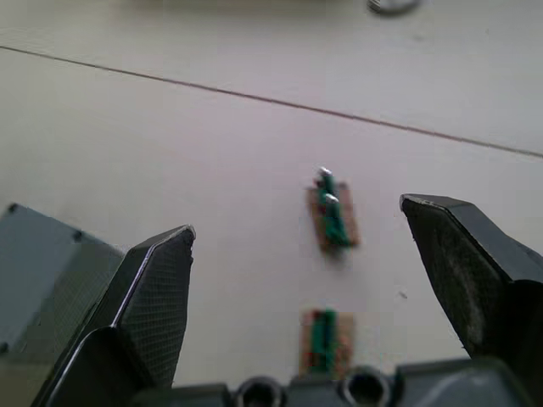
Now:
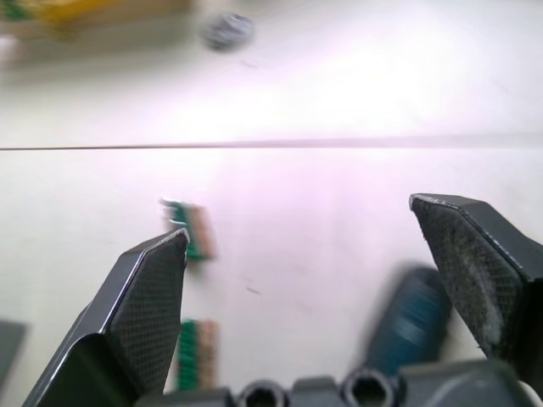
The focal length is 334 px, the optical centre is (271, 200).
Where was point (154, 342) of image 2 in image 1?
on the gripper
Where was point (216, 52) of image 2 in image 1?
[378, 17]
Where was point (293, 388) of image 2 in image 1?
on the gripper
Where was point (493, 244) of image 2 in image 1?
on the gripper
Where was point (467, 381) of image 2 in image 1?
on the gripper
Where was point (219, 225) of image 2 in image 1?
[369, 212]
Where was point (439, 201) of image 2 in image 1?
on the gripper
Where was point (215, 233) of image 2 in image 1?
[363, 219]
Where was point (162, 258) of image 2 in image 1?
on the gripper
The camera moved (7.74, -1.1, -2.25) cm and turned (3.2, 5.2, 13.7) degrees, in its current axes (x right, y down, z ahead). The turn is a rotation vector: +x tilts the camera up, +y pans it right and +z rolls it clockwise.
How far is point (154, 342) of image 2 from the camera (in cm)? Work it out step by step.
Match in image 1: it moves with the camera, so can't triangulate
Depth by eye ≈ 7.3 cm
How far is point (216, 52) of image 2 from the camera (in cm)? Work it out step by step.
Match in image 1: (378, 17)
Lens distortion: small
Without the rotation = (378, 17) rotated by (-3.2, -5.2, -13.7) degrees = (302, 28)
Disparity in x = 302 − 216 = 86 px
Pixels from centre = 302 − 271 = 31 px
Depth = (focal length × move right − pixels from centre × move ahead) ÷ disparity = (334 × 7.74 − 31 × (-2.25)) ÷ 86 = (2585.16 − (-69.75)) ÷ 86 = 2654.91 ÷ 86 = 30.9 cm
